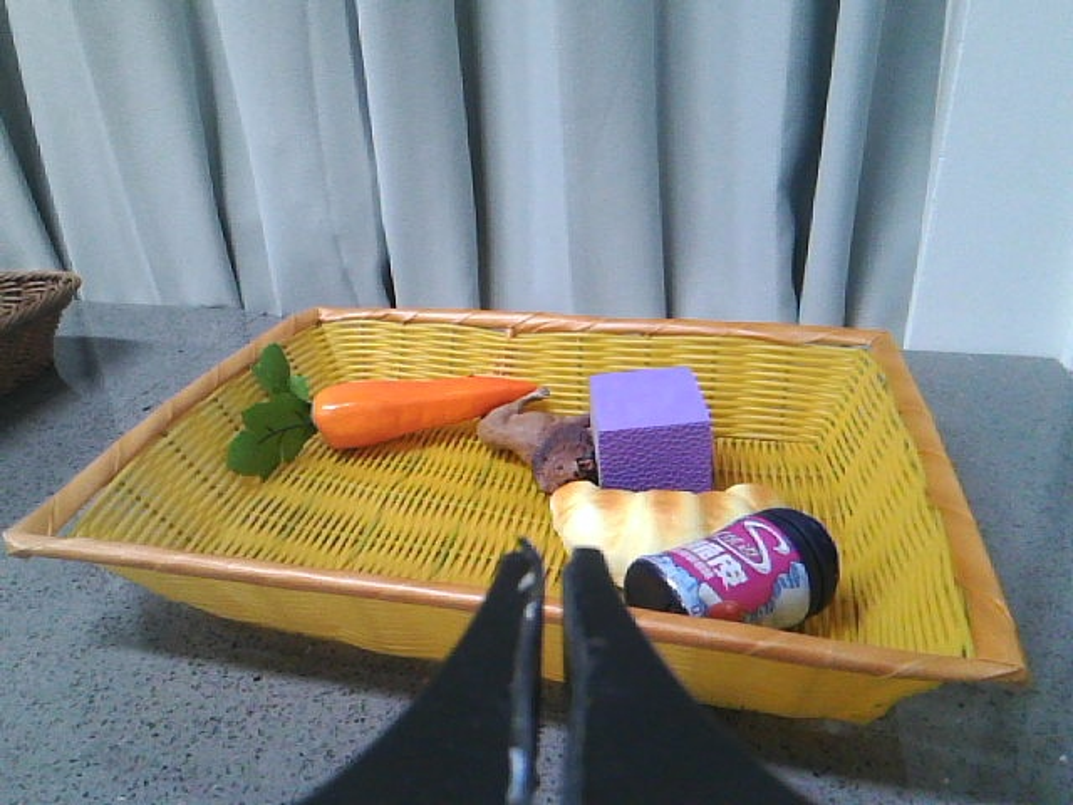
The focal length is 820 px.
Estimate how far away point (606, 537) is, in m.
0.384
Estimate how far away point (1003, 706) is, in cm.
33.3
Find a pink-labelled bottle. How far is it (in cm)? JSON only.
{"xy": [738, 569], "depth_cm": 32.8}
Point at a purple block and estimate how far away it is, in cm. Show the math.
Pixel: (647, 426)
Edges: (592, 428), (711, 428)
Span in pixels = 711 − 592 = 119 px
True span ≈ 6.1 cm
Distance from the camera = focal length × true span / span in pixels = 820 × 6.1 / 119 = 42.0 cm
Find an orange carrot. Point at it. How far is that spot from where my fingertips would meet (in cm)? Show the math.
Where the fingertips would meet: pixel (547, 607), depth ≈ 11.7 cm
Orange carrot: pixel (418, 406), depth ≈ 50.5 cm
Forward = object depth − fingertip depth = 50.5 − 11.7 = 38.8 cm
Right of the fingertips ≈ -7.7 cm
Down from the fingertips ≈ -1.8 cm
Straight-line distance = √(forward² + right² + down²) = √(38.8² + (-7.7)² + (-1.8)²) = 39.6 cm
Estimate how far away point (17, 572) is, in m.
0.427
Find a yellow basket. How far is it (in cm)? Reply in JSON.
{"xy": [421, 589], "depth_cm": 29.3}
